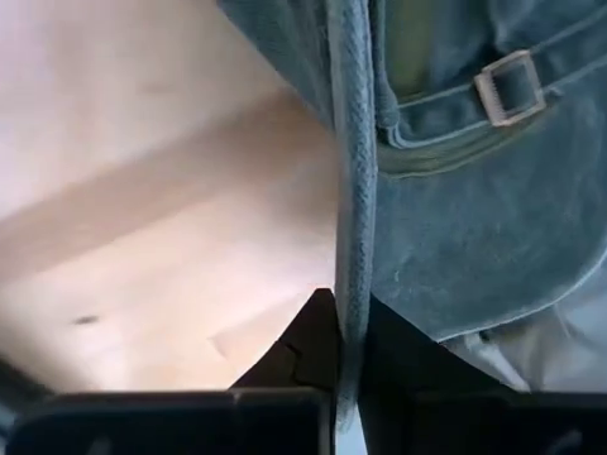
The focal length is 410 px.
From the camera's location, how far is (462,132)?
0.153 m

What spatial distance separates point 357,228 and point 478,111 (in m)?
0.097

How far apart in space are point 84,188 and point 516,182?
6.44 inches

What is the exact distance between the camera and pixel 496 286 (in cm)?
18.4

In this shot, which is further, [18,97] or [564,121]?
[564,121]

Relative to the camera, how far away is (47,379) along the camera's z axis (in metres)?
0.167

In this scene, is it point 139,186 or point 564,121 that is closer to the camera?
point 139,186

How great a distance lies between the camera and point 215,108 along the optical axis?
0.425 feet

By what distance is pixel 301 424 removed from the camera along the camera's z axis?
3.5cm

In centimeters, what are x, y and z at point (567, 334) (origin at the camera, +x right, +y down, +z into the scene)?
(16.0, 6.5, 24.7)

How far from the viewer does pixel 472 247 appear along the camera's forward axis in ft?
0.581

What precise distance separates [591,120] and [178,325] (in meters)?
0.192

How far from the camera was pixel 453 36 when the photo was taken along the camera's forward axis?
13.6 cm

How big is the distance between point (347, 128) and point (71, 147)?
0.088m

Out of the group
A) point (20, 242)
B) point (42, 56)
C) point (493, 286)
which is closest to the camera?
point (42, 56)

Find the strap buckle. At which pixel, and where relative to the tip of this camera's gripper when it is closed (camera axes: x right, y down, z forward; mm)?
(510, 86), offset (66, -71, 39)

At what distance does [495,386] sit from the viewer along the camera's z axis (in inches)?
2.38

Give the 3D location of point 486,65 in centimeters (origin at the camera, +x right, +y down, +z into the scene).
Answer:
(6.5, -5.7, 14.5)
